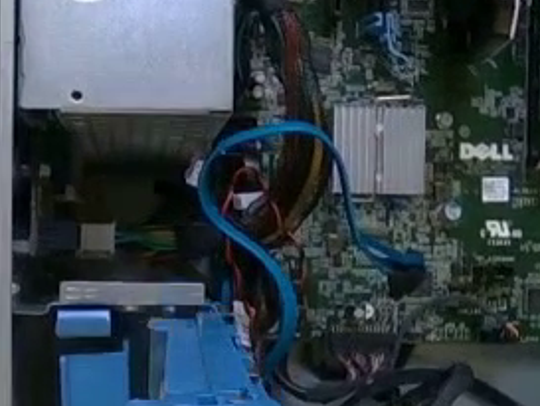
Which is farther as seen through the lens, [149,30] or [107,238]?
[107,238]

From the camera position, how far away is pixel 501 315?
39.2 cm

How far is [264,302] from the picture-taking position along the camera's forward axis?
321 mm

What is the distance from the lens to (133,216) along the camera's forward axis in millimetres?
370

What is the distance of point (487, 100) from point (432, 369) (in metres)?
0.133

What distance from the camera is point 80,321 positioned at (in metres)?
0.228

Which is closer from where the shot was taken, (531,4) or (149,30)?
(149,30)

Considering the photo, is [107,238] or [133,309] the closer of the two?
[133,309]

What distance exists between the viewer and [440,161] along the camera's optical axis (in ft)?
1.309

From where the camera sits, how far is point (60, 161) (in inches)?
10.37

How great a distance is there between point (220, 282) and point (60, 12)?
0.453 feet

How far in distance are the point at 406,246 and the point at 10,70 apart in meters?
0.229

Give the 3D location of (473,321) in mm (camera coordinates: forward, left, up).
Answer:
(400, -98, -59)

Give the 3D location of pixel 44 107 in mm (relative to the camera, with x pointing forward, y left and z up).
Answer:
(224, 65, 28)

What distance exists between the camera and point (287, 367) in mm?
384

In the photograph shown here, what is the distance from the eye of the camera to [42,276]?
0.257 meters

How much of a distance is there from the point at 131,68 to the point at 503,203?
23.6cm
